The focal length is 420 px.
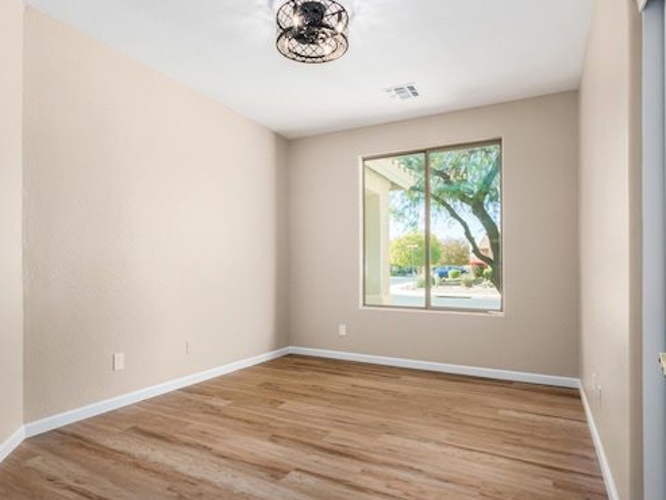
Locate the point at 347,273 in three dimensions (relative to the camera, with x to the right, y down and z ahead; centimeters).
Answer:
(16, 28, 494)

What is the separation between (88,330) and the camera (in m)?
2.90

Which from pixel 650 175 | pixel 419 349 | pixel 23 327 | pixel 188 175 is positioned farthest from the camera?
pixel 419 349

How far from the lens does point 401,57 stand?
3.29m

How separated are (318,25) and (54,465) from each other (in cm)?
292

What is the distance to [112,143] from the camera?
3.11 metres

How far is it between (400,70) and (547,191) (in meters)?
1.75

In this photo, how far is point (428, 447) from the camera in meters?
2.55

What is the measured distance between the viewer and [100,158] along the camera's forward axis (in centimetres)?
301

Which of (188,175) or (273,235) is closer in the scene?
(188,175)

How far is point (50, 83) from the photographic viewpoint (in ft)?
8.91

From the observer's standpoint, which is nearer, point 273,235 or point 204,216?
point 204,216

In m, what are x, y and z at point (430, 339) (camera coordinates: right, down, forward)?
(1.01, 0.94, 4.48)

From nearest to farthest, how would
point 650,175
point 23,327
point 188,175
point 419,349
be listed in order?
1. point 650,175
2. point 23,327
3. point 188,175
4. point 419,349

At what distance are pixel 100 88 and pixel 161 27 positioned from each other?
2.16ft

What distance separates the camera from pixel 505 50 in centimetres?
325

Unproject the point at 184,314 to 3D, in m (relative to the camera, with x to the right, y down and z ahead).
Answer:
(-1.34, 0.58, 3.73)

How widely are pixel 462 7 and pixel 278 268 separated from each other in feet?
10.8

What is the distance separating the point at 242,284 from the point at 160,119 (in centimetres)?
182

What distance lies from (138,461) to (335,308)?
2953mm

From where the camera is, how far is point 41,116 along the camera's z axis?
8.70ft

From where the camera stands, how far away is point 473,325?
4296 mm

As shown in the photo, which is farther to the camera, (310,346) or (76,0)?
(310,346)
